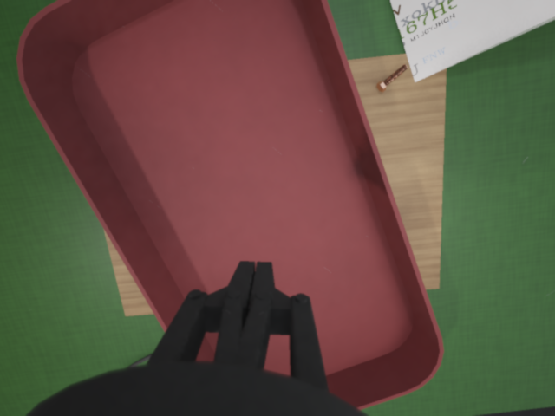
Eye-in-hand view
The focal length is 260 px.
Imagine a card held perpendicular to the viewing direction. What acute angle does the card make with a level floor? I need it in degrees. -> 12
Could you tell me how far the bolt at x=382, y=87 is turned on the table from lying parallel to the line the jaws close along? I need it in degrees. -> 42
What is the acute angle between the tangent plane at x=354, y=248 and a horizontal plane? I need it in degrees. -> 0
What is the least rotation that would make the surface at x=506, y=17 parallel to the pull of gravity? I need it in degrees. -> 52
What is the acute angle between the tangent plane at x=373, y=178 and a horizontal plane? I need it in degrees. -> 90
